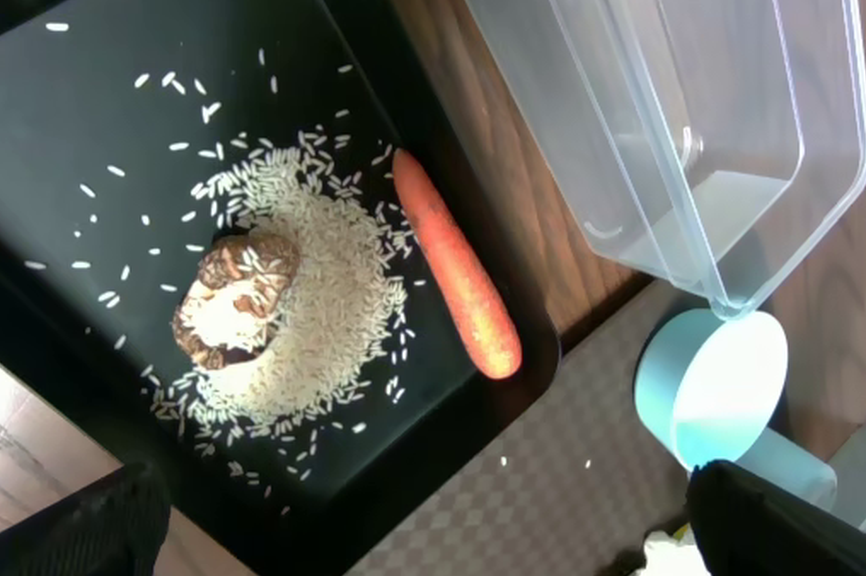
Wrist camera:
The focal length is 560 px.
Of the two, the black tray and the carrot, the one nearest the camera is the black tray.
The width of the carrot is 22 millimeters.
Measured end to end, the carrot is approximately 132 millimeters.
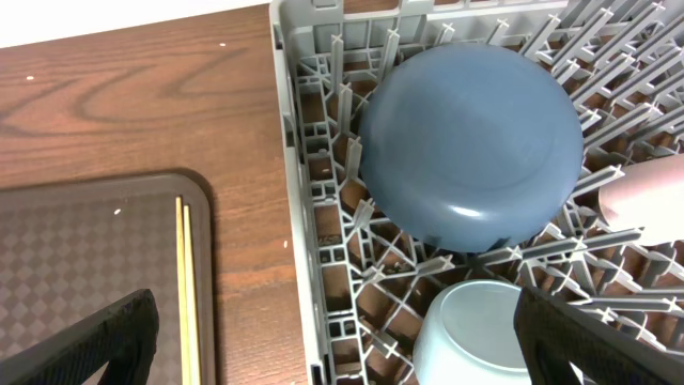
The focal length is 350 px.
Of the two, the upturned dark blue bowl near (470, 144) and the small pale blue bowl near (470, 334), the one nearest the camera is the small pale blue bowl.
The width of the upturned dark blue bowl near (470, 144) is 181 millimeters.
